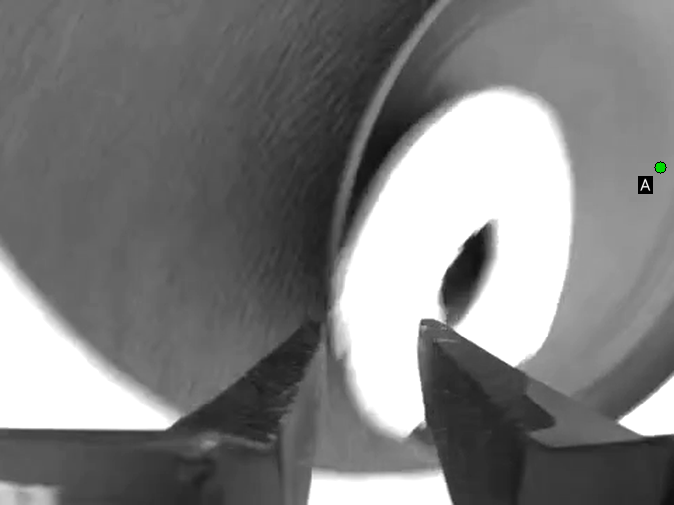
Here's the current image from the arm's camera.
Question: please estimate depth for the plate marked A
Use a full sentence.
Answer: The plate marked A lies at roughly 8.3 inches from the camera.

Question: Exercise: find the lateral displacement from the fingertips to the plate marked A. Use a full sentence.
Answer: I need to move sideways to line up with the plate marked A, and the move is 5.8 inches to the right.

